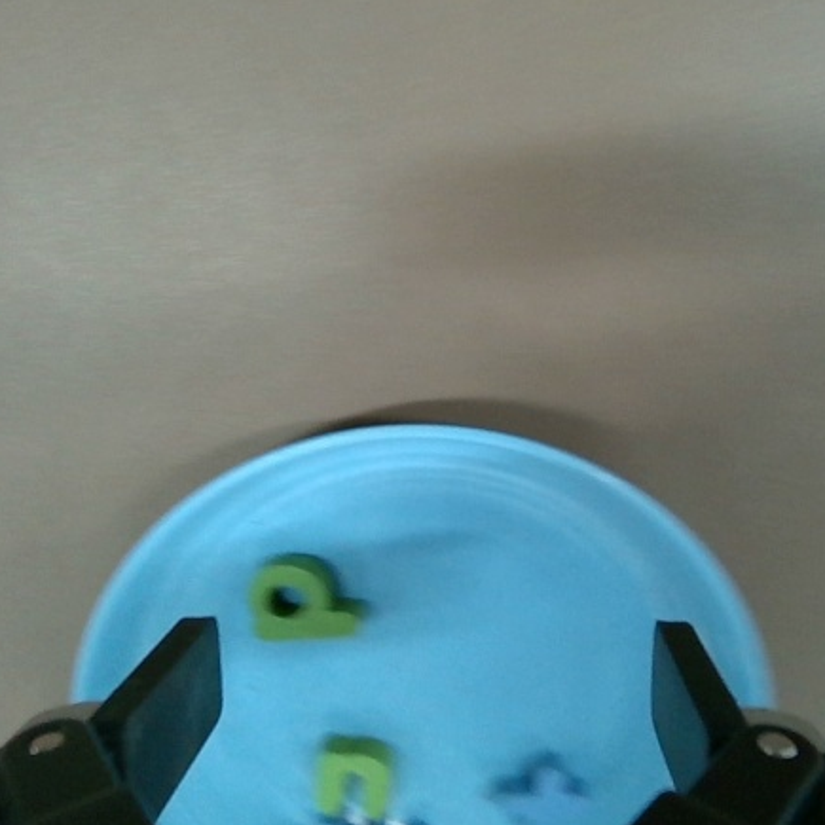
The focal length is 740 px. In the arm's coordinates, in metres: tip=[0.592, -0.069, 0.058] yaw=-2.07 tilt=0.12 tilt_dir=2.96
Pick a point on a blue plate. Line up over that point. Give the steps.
Blue plate: at (495, 511)
Where the gripper would land: (440, 552)
Error right in the image ≈ 0.017 m
Error up in the image ≈ 0.014 m
Image right, in the arm's axes = (cos(yaw), sin(yaw)) = (cos(-2.07), sin(-2.07)) = (-0.479, -0.878)
Image up, in the arm's axes = (-sin(yaw), cos(yaw)) = (0.878, -0.479)
Move = error right × image right + error up × image up = 0.017 × (-0.479, -0.878) + 0.014 × (0.878, -0.479) = (0.004, -0.022) m
Target = tip + move = (0.592, -0.069) + (0.004, -0.022) = (0.596, -0.091) m
Distance to move = √(0.004² + (-0.022)²) = 0.022 m
Lined up before moving (within 0.02 m)? 0.022 ≥ 0.02, so no
